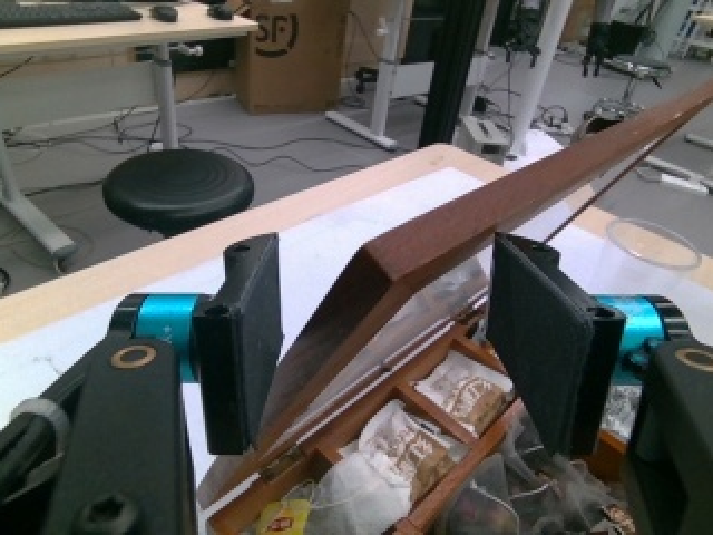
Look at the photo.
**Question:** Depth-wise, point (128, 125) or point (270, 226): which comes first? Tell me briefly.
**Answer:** From the camera's viewpoint, the closer of point (128, 125) and point (270, 226) is point (270, 226).

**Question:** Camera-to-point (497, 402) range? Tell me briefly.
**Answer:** Along the camera's viewing axis, point (497, 402) is 30 cm out.

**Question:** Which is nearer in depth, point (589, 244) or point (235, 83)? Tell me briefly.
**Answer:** The nearer to the camera, of point (589, 244) and point (235, 83), is point (589, 244).

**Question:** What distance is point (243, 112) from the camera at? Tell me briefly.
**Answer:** The range from the camera to point (243, 112) is 262 cm.

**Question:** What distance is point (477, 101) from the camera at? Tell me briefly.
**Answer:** The range from the camera to point (477, 101) is 290 cm.

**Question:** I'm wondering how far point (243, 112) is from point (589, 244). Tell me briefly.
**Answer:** Taking depth into account, point (589, 244) and point (243, 112) are 238 cm apart.

